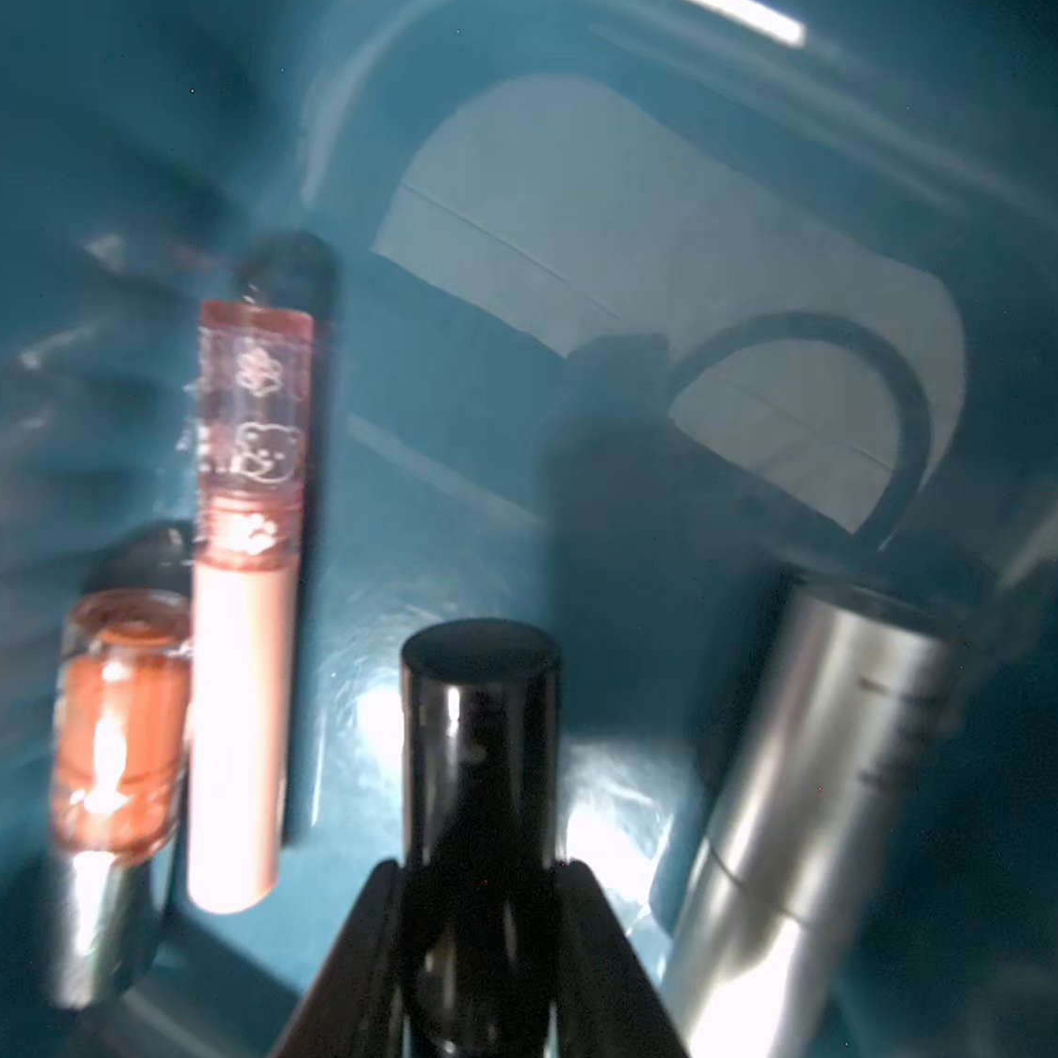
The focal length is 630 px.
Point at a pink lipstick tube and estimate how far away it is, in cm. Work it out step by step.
Location: (252, 414)
Endpoints: (231, 911), (257, 307)
Span in pixels = √((257 − 231)² + (911 − 307)²) = 605 px
Real span ≈ 9.9 cm
Distance from the camera = focal length × real span / span in pixels = 630 × 9.9 / 605 = 10.3 cm
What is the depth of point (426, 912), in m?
0.08
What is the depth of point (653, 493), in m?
0.10
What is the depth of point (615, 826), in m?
0.11
